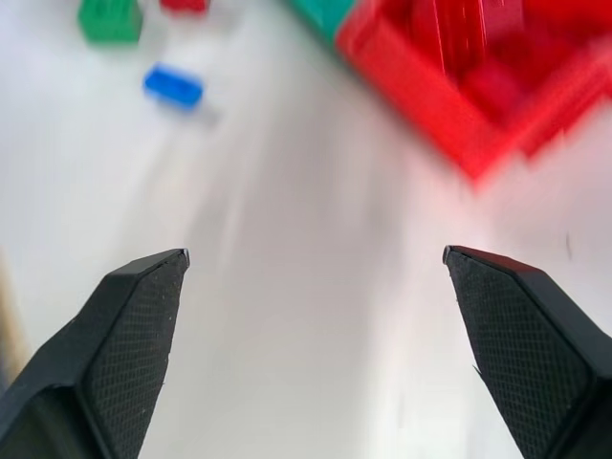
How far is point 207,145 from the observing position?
0.747ft

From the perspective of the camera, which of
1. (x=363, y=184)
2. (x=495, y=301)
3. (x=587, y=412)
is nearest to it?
(x=587, y=412)

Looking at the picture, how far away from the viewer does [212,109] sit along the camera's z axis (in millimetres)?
240

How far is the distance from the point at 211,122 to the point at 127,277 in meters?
0.179

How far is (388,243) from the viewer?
0.200 metres

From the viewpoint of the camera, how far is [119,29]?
236mm

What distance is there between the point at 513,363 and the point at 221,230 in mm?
156

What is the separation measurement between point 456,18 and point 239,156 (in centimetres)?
13.9

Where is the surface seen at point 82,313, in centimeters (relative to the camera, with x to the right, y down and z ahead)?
(-3.8, 1.5, 6.6)

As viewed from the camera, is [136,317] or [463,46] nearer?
[136,317]

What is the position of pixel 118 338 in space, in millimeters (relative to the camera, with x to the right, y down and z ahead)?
(-31, 19, 64)

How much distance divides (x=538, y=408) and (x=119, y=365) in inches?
2.88

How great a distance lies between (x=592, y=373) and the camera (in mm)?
56

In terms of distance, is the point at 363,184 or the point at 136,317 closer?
the point at 136,317

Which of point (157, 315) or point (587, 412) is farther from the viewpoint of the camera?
point (157, 315)

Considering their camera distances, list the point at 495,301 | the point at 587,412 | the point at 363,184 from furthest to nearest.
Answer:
the point at 363,184
the point at 495,301
the point at 587,412

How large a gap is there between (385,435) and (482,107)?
0.521ft

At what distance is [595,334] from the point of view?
0.061 meters

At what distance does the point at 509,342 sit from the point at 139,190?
0.644 ft

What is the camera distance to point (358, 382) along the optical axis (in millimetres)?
168

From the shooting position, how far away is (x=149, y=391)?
76mm

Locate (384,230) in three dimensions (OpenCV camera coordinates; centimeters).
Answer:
(4.5, 0.1, 20.3)

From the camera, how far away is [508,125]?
0.576ft
